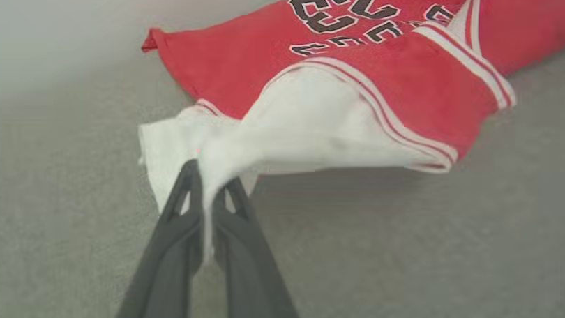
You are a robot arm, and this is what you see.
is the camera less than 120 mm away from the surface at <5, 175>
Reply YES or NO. NO
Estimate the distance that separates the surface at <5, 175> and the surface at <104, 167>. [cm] 8.4 cm
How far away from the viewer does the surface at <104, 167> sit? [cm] 23.5 cm
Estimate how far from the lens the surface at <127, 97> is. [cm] 28.8 cm
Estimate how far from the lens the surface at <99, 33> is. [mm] 412 mm
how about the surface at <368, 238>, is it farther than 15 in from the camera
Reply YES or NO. NO
